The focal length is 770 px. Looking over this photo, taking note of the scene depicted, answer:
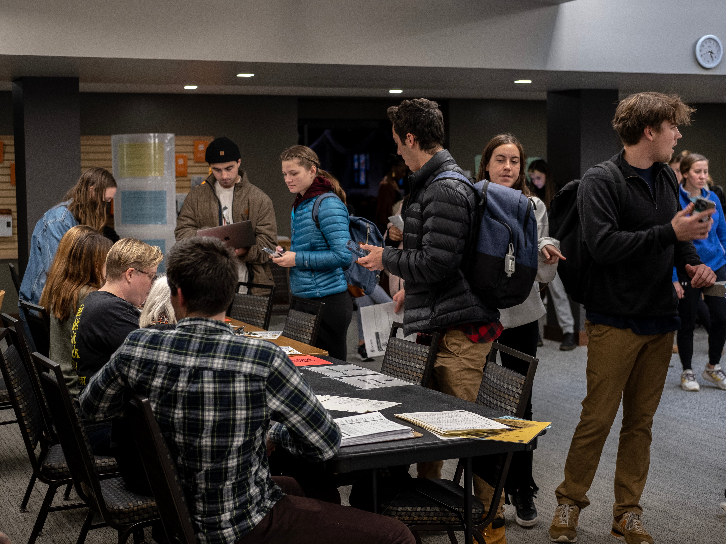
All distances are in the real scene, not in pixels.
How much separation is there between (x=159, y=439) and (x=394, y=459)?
0.63 meters

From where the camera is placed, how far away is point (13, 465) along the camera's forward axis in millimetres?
4335

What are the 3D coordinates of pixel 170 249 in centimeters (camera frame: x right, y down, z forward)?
(-49, -6, 196)

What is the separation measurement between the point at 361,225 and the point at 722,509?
2.38 metres

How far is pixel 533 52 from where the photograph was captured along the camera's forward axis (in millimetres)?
6296

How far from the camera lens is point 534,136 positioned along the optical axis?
38.1ft

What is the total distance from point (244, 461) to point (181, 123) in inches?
355

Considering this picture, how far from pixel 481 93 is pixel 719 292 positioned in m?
6.92

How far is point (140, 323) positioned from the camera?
3.03m

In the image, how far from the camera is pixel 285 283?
33.3ft

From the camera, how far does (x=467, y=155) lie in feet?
37.3

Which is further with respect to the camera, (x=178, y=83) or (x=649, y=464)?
(x=178, y=83)

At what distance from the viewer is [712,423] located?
202 inches

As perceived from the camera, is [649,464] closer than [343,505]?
No

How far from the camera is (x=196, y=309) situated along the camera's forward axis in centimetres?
193

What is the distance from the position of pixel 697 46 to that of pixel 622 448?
15.6 ft

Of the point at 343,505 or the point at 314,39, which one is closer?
the point at 343,505

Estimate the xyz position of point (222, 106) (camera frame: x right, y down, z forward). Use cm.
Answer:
(-193, -226, 1045)

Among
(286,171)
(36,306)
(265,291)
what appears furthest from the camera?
(265,291)

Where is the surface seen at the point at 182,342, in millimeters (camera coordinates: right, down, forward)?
(-441, 174, 1869)

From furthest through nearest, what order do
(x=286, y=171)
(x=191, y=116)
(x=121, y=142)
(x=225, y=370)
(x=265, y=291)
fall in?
1. (x=191, y=116)
2. (x=121, y=142)
3. (x=265, y=291)
4. (x=286, y=171)
5. (x=225, y=370)

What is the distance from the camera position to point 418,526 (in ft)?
7.74

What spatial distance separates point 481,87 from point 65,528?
5.95m
